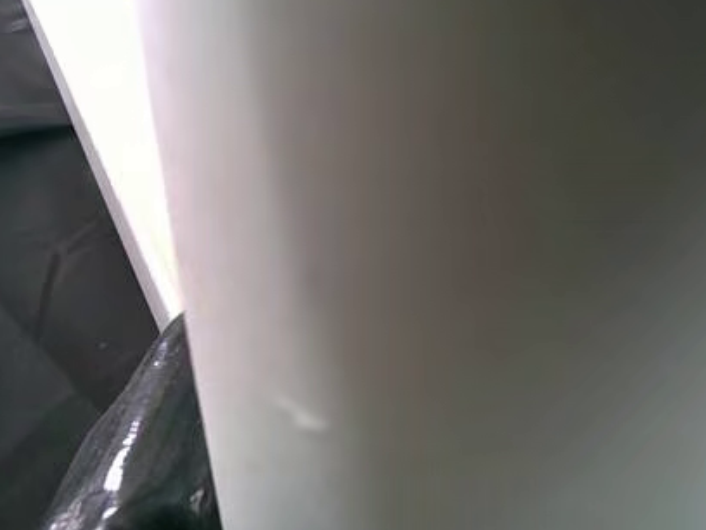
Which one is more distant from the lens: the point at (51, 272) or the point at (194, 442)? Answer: point at (51, 272)
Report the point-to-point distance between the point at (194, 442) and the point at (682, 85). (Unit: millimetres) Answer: 48
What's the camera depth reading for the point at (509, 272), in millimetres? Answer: 50
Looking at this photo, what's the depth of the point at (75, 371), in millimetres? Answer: 192
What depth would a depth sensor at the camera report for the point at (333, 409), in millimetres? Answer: 58
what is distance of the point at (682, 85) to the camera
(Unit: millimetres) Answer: 43
